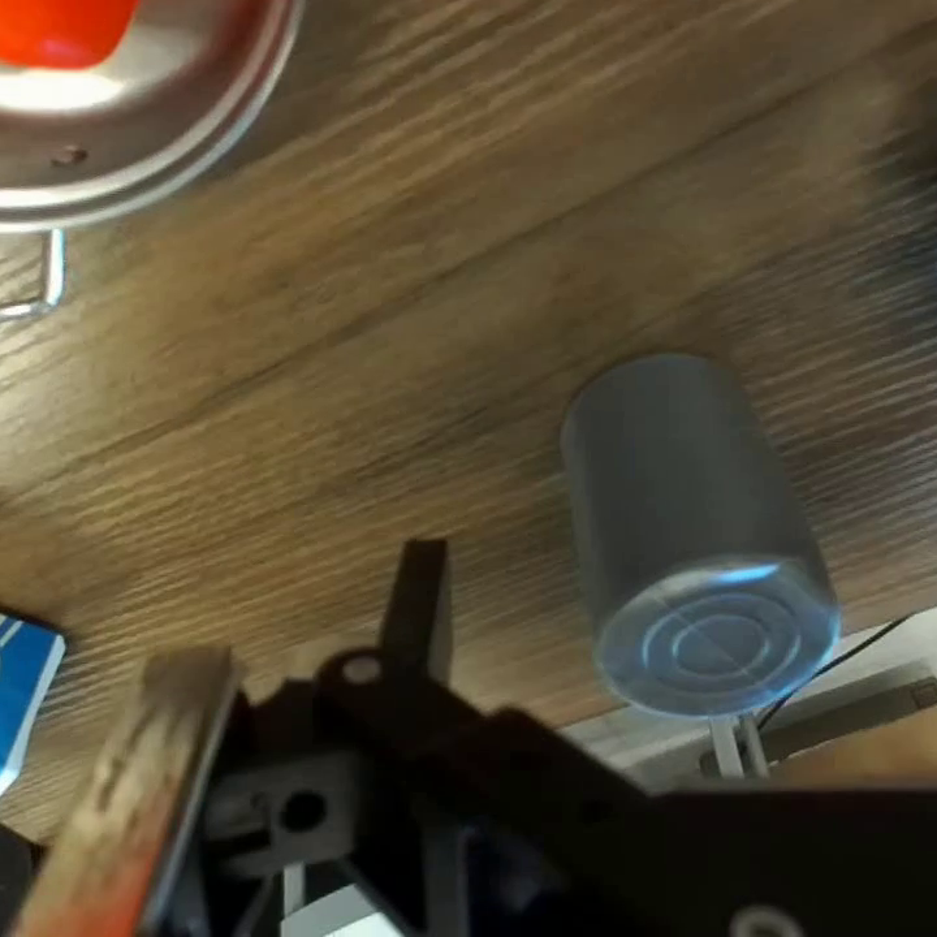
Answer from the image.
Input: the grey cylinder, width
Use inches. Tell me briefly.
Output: roughly 1.6 in
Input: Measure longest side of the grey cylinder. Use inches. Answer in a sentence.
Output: That's around 2.8 in.
